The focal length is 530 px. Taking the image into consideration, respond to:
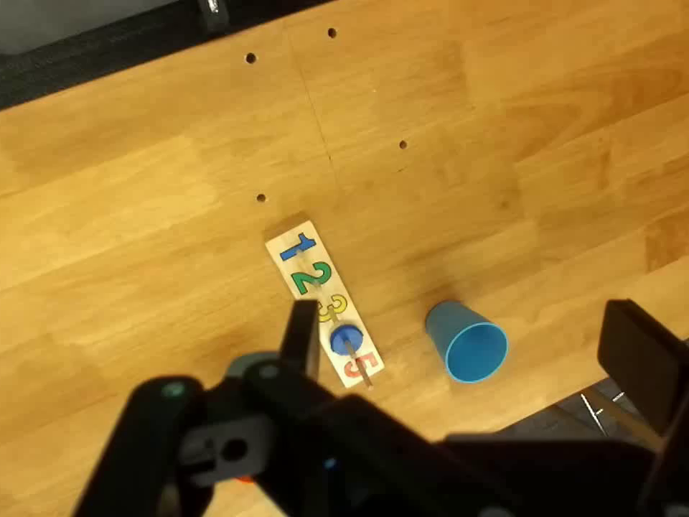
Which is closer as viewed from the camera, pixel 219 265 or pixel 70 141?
pixel 70 141

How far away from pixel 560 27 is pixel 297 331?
1.788 feet

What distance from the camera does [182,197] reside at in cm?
51.8

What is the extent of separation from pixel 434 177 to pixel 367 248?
107 millimetres

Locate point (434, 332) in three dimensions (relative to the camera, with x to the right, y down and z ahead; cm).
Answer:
(10.4, 8.5, 60.3)

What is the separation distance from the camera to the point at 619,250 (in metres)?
0.668

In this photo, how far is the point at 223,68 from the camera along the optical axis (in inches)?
19.24

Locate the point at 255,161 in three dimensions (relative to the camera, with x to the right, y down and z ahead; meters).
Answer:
(-0.087, -0.095, 0.522)

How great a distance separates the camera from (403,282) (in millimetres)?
608

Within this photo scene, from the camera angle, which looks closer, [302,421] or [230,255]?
[302,421]

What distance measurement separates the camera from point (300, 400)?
0.340ft

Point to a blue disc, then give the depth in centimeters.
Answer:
(344, 335), 60.0 centimeters

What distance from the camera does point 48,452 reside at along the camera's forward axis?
576 mm

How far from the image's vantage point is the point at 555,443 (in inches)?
3.68

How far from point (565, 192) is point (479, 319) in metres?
0.194

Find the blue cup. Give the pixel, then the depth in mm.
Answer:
[458,330], 555 mm

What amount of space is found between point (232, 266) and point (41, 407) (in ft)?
0.796

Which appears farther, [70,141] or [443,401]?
[443,401]

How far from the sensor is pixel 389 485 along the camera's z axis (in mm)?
76
